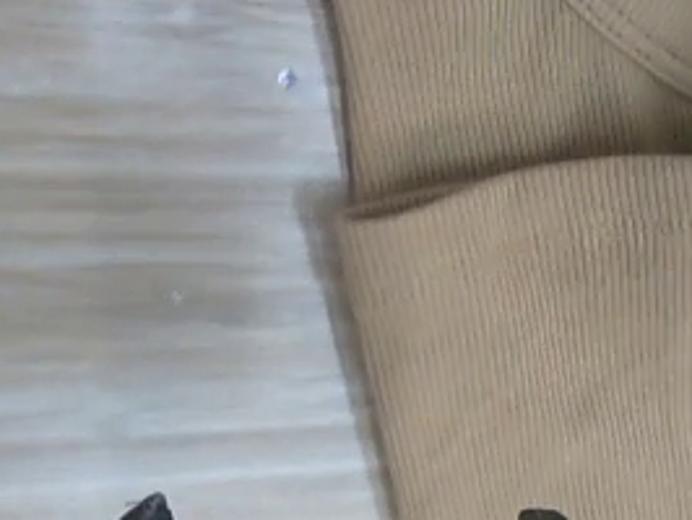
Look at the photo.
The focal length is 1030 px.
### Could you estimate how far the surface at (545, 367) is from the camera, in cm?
20.7

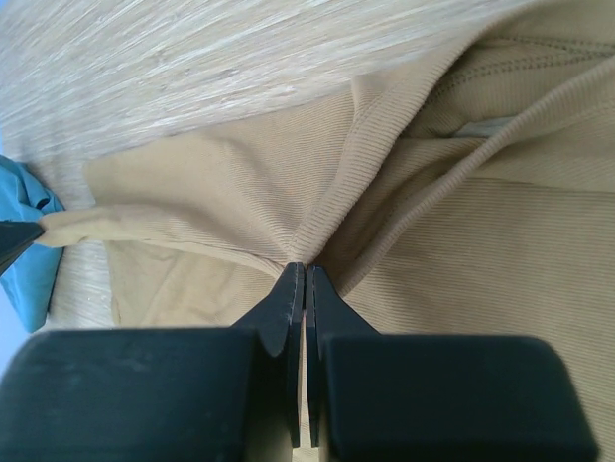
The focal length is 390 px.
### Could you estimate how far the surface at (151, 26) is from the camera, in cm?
32.3

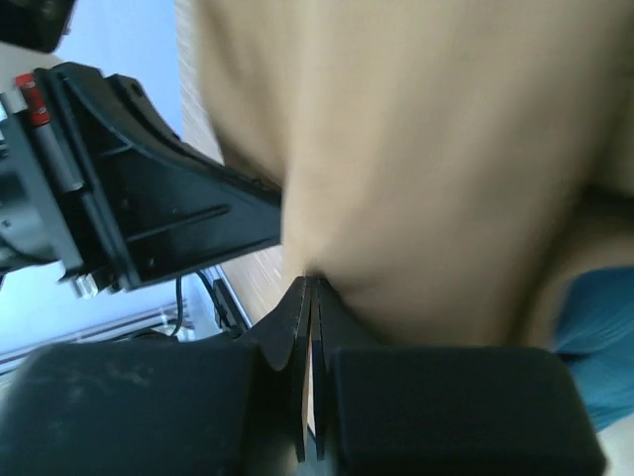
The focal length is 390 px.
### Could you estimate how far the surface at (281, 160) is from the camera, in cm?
18.9

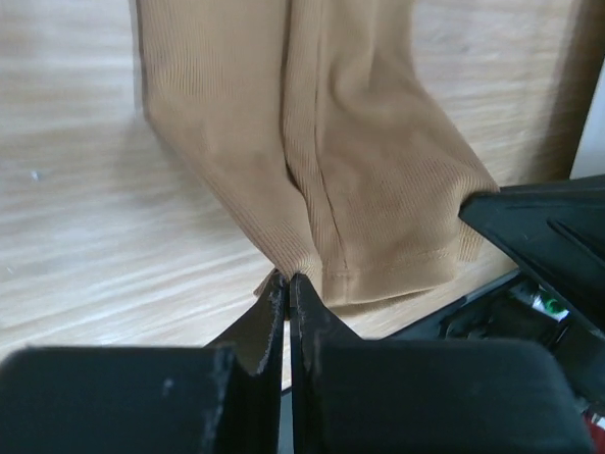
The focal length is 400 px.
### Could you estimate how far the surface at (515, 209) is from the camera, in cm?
17.7

